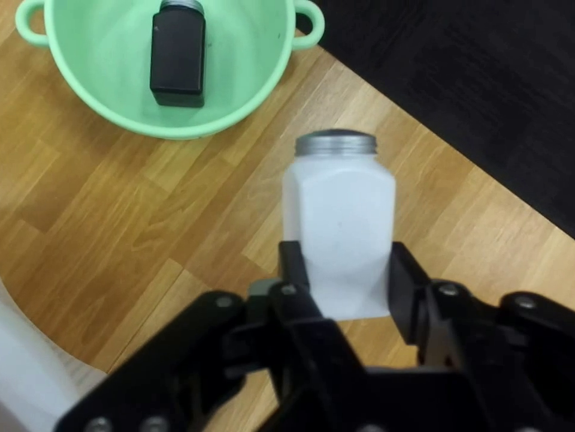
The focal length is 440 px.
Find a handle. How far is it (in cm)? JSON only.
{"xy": [298, 44], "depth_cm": 29.2}
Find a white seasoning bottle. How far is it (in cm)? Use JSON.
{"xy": [338, 186], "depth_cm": 15.3}
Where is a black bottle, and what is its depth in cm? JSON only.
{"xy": [178, 20], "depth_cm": 29.4}
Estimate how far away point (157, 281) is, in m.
0.325
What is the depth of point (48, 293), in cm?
31.7
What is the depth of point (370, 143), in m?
0.161
